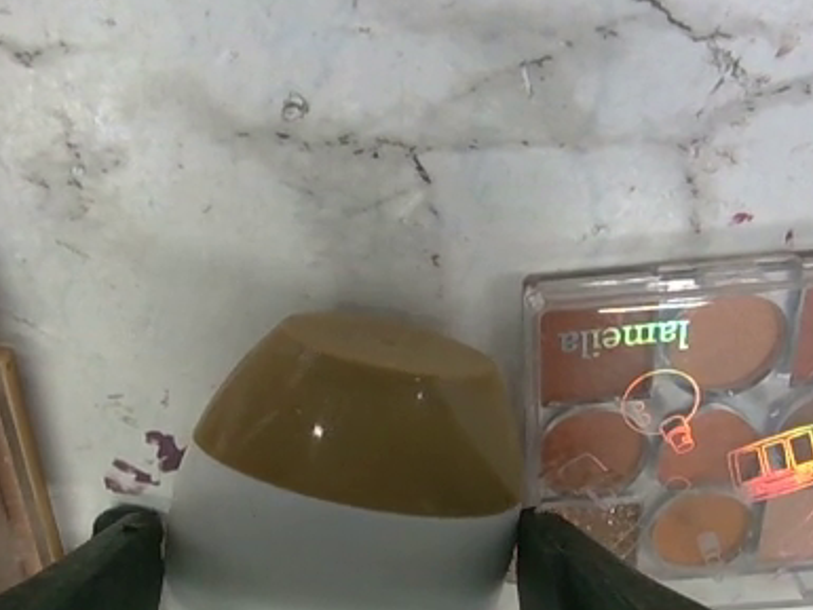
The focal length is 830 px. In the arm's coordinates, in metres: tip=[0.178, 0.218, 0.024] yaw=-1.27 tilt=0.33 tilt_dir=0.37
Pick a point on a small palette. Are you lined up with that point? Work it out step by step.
Small palette: at (725, 406)
Spot straight below the gripper: (345, 536)
Gap right in the picture: about 0.066 m
Gap up in the picture: about 0.023 m
Picture right, in the arm's axes = (cos(yaw), sin(yaw)) = (cos(-1.27), sin(-1.27)) = (0.296, -0.955)
Picture up, in the arm's axes = (-sin(yaw), cos(yaw)) = (0.955, 0.296)
Move = gap right * picture right + gap up * picture up = 0.066 * (0.296, -0.955) + 0.023 * (0.955, 0.296) = (0.042, -0.056) m
Target = tip + move = (0.178, 0.218) + (0.042, -0.056) = (0.220, 0.162) m
Length of the move = sqrt(0.042^2 + (-0.056)^2) = 0.070 m
Lined up (within 0.02 m)? 0.070 >= 0.02, so no
